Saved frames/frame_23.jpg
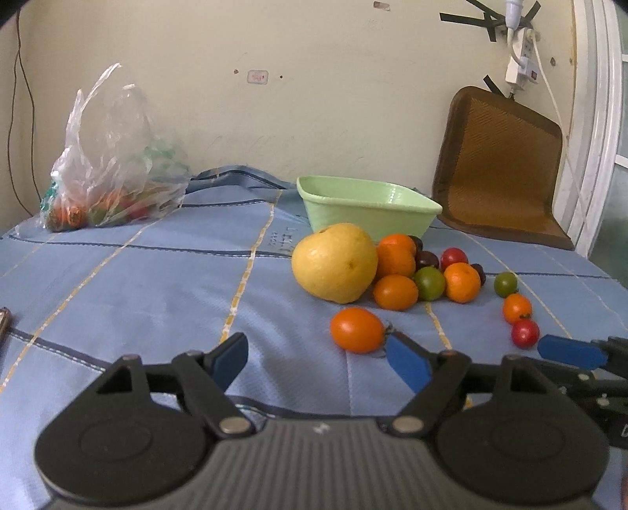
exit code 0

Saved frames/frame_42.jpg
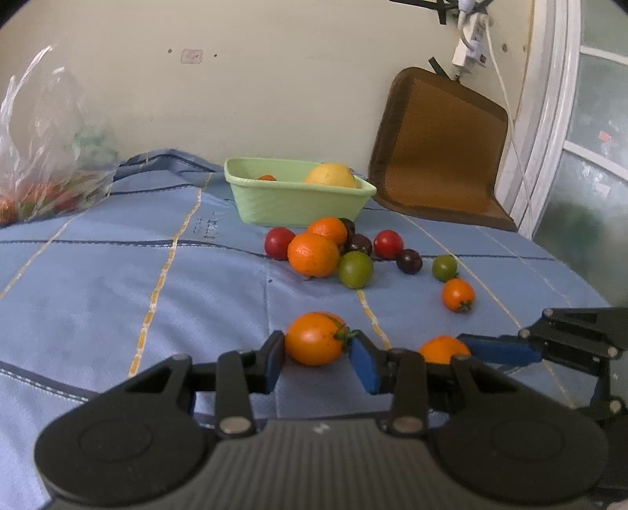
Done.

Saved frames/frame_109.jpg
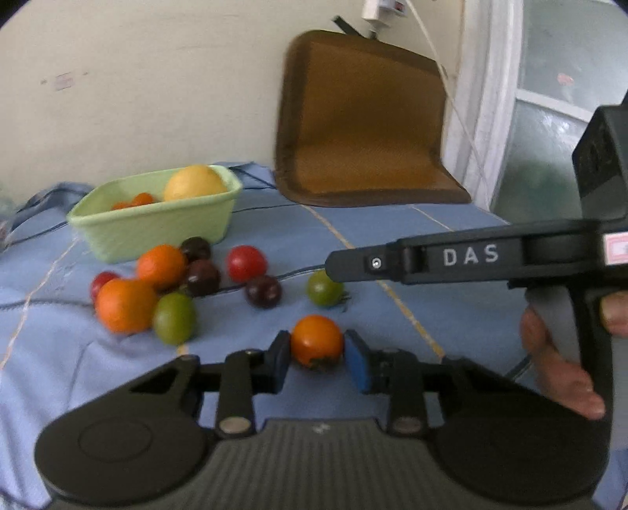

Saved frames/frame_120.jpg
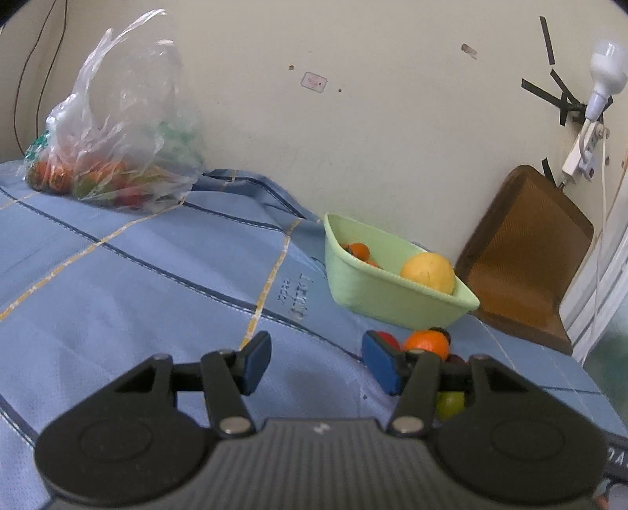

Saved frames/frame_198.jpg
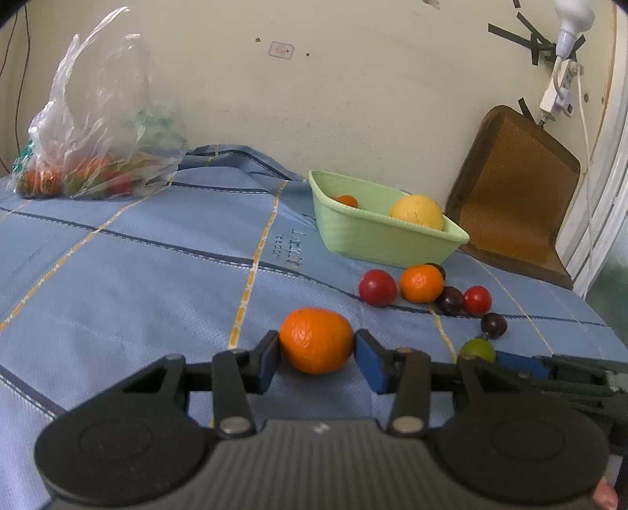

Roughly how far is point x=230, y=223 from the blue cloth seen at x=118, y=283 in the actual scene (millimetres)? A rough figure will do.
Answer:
They're about 133 mm apart.
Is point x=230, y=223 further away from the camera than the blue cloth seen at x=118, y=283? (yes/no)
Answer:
yes
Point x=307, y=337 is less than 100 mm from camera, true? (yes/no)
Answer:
no
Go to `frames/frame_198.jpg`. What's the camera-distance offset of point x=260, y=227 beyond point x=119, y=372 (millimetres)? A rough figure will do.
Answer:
Looks like 173 mm.
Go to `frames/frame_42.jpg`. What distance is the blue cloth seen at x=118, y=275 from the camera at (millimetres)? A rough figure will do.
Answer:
The camera is 189 mm from the blue cloth seen at x=118, y=275.
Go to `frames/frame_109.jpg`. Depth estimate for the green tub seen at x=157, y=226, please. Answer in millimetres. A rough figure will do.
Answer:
Around 216 mm.
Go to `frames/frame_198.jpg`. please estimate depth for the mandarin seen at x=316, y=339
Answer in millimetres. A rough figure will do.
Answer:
Approximately 133 mm.
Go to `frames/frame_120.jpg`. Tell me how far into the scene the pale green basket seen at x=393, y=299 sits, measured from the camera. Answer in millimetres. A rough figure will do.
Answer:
Depth: 256 mm.
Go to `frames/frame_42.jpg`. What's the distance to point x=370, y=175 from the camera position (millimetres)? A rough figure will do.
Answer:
The camera is 529 mm from point x=370, y=175.
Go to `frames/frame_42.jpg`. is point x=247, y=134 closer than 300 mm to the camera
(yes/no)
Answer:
no
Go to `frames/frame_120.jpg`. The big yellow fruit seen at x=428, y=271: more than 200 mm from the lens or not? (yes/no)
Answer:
yes
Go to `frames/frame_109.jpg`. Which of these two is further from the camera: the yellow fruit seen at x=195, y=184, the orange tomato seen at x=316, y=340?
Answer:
My answer is the yellow fruit.
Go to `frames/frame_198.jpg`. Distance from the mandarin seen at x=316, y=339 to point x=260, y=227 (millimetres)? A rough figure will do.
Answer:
183 mm
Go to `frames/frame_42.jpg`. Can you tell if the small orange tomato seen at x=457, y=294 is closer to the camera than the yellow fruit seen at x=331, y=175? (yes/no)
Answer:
yes
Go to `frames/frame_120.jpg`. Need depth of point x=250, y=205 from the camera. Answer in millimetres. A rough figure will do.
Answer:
Depth: 374 mm.
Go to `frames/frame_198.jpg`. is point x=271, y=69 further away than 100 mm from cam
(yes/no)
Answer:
yes
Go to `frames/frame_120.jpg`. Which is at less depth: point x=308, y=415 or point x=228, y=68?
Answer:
Closer: point x=308, y=415
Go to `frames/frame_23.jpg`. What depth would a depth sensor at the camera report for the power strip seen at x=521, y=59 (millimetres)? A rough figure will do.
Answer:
About 341 mm from the camera.
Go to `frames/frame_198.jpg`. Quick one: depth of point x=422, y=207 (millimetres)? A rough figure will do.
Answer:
306 mm, roughly.
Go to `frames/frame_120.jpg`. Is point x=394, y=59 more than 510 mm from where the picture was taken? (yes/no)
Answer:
no
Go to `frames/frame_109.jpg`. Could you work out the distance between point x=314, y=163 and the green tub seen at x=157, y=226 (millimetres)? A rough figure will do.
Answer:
Roughly 309 mm in a straight line.
